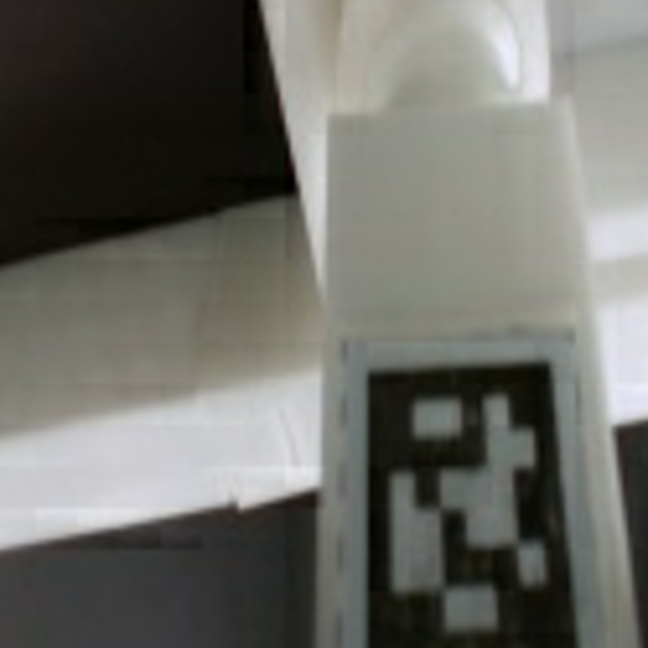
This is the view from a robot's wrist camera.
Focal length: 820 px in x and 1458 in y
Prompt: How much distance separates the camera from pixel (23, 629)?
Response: 27.1 centimetres

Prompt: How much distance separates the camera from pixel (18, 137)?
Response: 18.3 centimetres

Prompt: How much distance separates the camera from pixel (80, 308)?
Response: 18.7 centimetres

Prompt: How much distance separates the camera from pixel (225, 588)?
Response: 25.2 centimetres

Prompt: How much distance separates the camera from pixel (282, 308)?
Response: 17.2 centimetres

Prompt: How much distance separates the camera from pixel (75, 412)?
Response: 17.7 centimetres

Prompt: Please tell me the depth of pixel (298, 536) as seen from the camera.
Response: 23.7 centimetres

